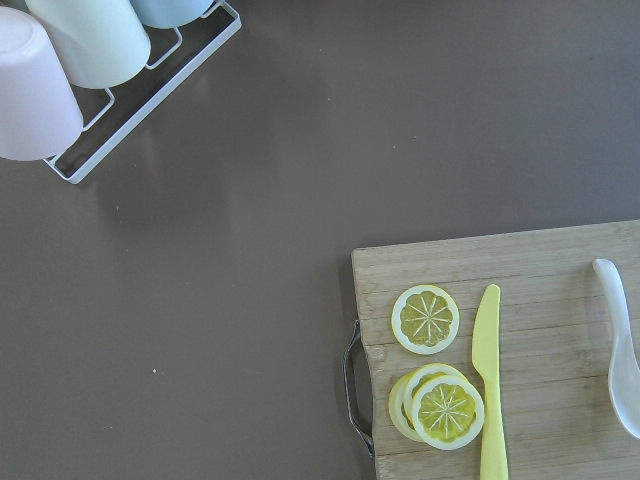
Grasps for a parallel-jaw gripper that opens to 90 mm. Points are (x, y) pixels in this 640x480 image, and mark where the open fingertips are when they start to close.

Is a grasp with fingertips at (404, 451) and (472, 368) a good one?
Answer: Yes

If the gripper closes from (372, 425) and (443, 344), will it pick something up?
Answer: No

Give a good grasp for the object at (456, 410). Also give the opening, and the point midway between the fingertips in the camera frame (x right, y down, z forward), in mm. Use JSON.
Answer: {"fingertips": [[425, 349], [445, 461]], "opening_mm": 90, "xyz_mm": [95, 134, 385]}

